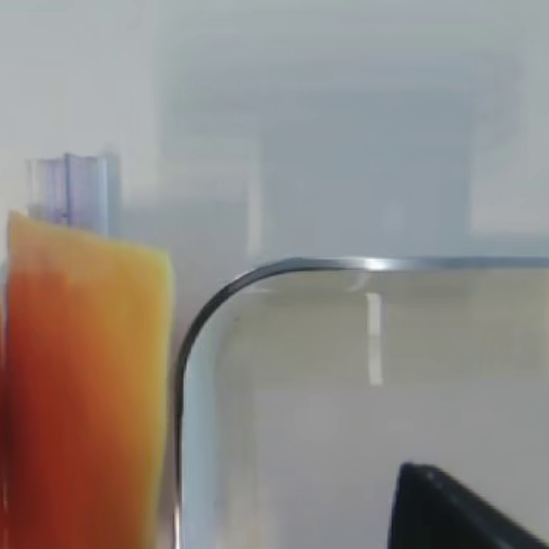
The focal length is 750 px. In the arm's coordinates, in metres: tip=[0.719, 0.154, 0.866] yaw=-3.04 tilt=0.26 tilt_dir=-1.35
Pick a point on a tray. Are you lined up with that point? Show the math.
Tray: at (205, 313)
Where the gripper would land: (175, 494)
Error right in the picture ≈ 0.007 m
Error up in the picture ≈ 0.021 m
Picture right, in the arm's axes = (cos(yaw), sin(yaw)) = (cos(-3.04), sin(-3.04)) = (-0.995, -0.101)
Picture up, in the arm's axes = (-sin(yaw), cos(yaw)) = (0.101, -0.995)
Move = error right × picture right + error up × picture up = 0.007 × (-0.995, -0.101) + 0.021 × (0.101, -0.995) = (-0.005, -0.022) m
New position = tip + move = (0.719, 0.154) + (-0.005, -0.022) = (0.714, 0.132) m
Length of the move = √((-0.005)² + (-0.022)²) = 0.023 m
Lined up (within 0.02 m)? 0.023 ≥ 0.02, so no
